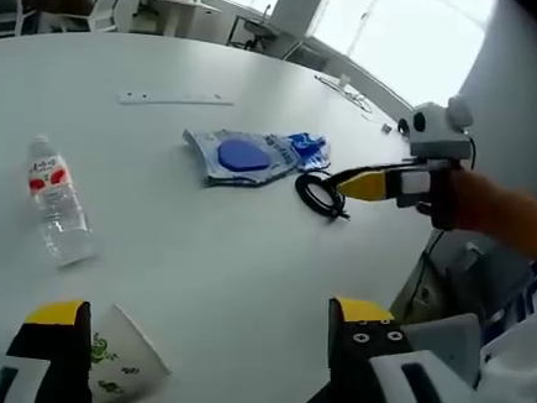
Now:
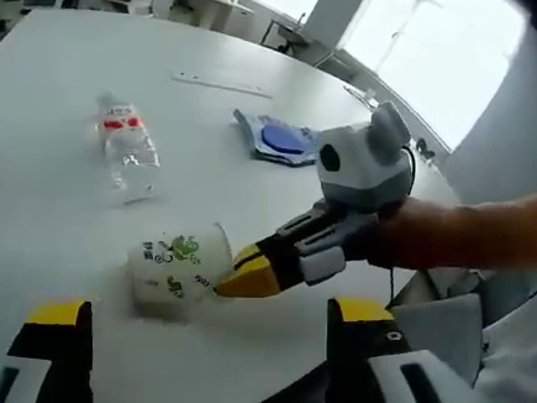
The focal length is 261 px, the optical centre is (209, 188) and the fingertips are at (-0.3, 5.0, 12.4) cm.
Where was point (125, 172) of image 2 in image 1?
[54, 236]
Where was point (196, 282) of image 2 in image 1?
[127, 373]
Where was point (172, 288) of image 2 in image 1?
[108, 389]
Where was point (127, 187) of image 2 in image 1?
[59, 252]
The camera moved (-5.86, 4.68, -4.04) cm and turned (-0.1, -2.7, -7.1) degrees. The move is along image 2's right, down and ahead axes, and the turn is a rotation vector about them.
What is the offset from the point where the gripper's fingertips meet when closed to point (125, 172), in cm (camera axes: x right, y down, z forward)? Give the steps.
Match in image 1: (54, 236)
Lens distortion: too large to triangulate
Estimated depth ≈ 27.3 cm
Right of the camera ≈ -9.2 cm
Down from the camera ≈ -1.7 cm
Offset = (right, down, depth) − fingertips = (-9.2, -1.7, 27.3) − (-0.3, 5.0, 12.4) = (-8.9, -6.7, 14.9) cm
Would the fingertips close on that exact spot? no
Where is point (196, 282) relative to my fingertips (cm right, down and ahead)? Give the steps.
Match in image 1: (127, 373)
Lens distortion: too large to triangulate
Estimated depth ≈ 19.1 cm
Right of the camera ≈ -1.0 cm
Down from the camera ≈ 7.2 cm
Offset = (right, down, depth) − fingertips = (-1.0, 7.2, 19.1) − (-0.3, 5.0, 12.4) = (-0.7, 2.2, 6.7) cm
Would the fingertips close on that exact spot? no
